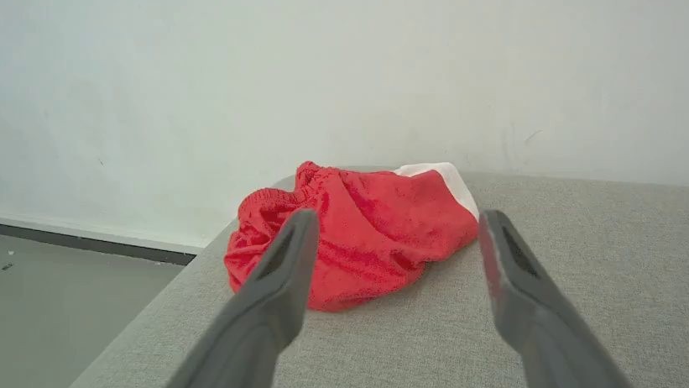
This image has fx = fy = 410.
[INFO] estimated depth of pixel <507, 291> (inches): 3.1
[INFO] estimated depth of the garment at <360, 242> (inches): 11.9
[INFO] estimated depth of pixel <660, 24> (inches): 16.9
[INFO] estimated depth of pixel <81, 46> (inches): 32.5
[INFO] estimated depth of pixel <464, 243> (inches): 13.2
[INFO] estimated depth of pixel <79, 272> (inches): 45.8
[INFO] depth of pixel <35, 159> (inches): 42.9
